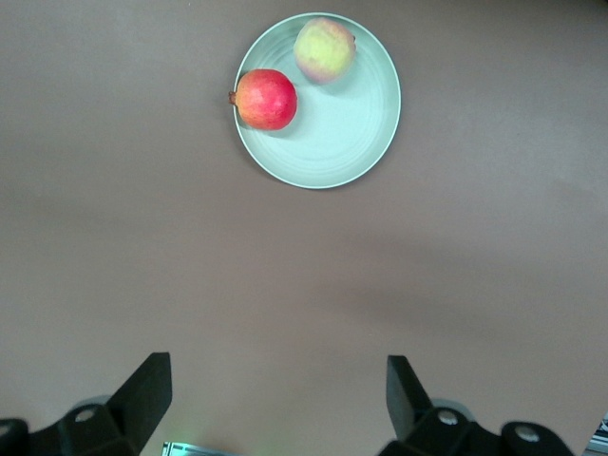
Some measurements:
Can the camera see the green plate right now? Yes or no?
yes

